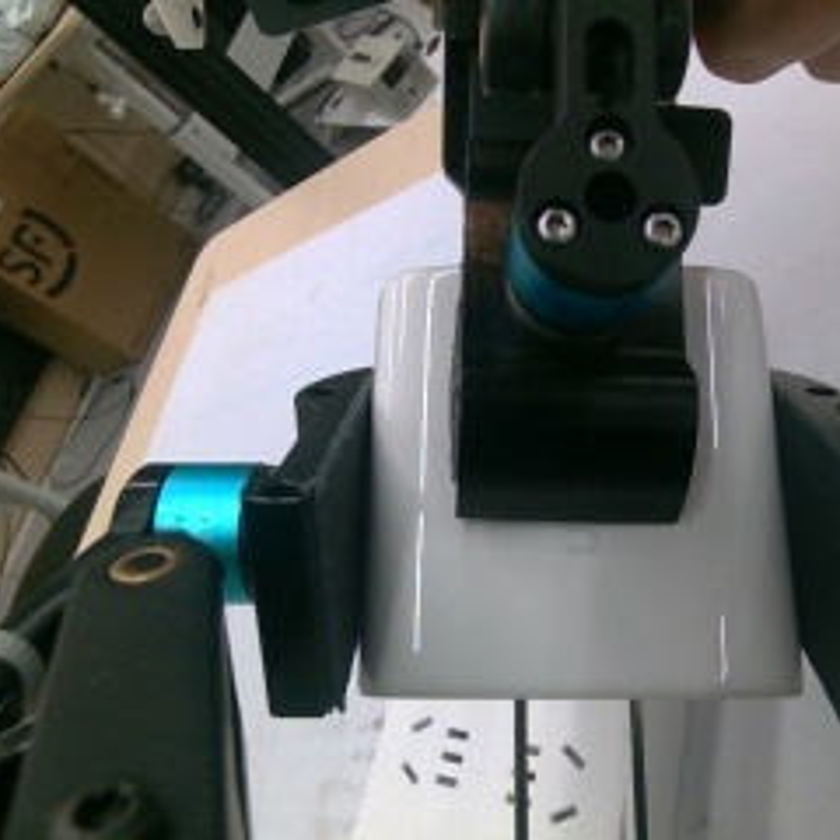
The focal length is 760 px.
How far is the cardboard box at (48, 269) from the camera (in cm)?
239.1
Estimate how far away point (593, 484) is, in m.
0.088
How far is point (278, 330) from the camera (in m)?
0.477
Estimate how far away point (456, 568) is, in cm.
8.9
